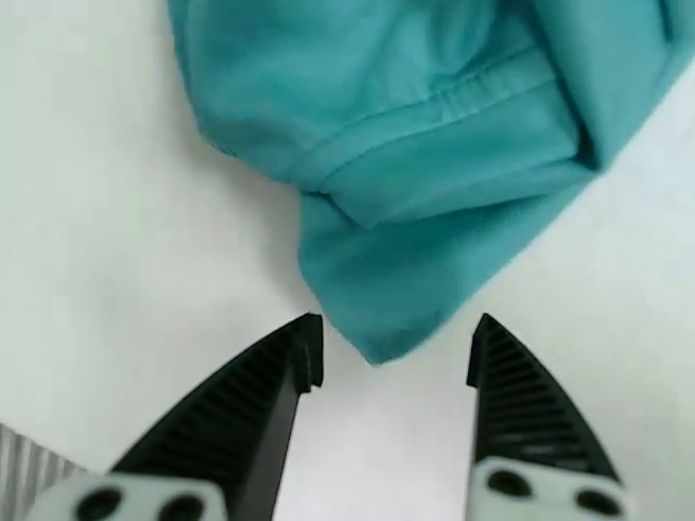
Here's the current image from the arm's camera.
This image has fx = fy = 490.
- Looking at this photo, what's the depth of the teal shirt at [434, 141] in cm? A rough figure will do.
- About 11 cm
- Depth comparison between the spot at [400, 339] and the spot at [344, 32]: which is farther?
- The spot at [400, 339]
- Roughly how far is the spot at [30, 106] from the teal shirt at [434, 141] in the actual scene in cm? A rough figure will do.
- About 18 cm
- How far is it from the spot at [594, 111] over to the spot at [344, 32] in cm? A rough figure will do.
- About 6 cm
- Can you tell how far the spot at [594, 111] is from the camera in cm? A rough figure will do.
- About 9 cm
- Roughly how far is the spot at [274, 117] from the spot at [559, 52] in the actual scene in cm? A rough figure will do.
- About 7 cm
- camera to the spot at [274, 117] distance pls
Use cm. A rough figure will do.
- About 12 cm
